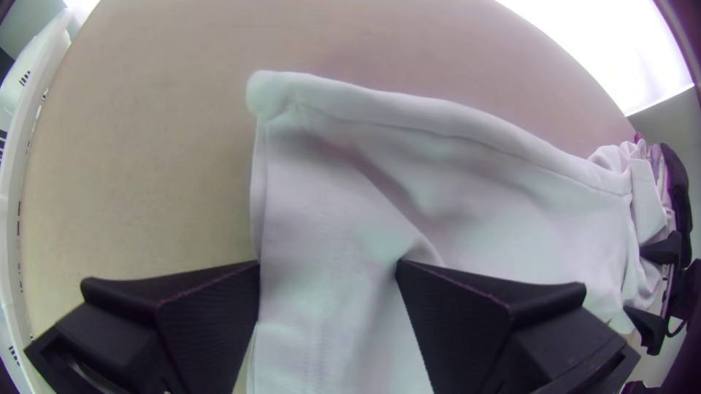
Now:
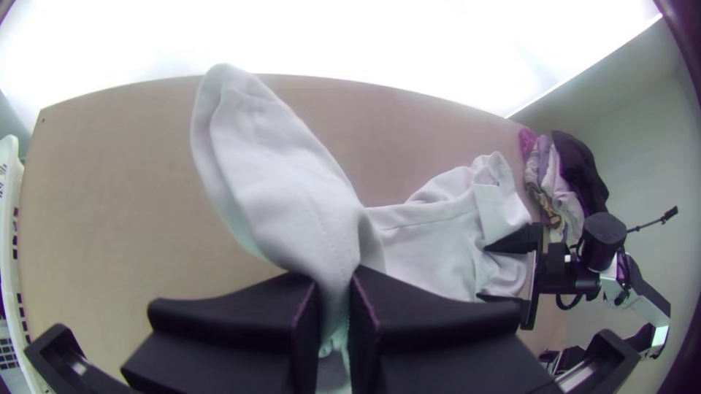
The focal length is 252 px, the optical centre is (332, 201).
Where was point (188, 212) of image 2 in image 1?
[345, 73]
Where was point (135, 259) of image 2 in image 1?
[208, 139]
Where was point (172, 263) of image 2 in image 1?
[294, 155]
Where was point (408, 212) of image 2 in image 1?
[597, 173]
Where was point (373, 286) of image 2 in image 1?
on the gripper
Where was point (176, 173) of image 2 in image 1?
[325, 17]
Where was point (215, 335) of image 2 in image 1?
on the gripper
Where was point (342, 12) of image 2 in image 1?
out of view
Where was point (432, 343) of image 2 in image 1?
on the gripper
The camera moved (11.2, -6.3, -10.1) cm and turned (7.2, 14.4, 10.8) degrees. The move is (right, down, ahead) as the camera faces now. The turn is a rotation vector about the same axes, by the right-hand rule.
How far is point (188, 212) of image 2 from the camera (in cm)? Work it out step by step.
In image 1: (345, 73)
Lens distortion: too large to triangulate
Estimated depth: about 23.0 cm
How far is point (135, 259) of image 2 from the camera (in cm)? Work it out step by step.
In image 1: (208, 139)
Lens distortion: too large to triangulate
Estimated depth: about 19.5 cm
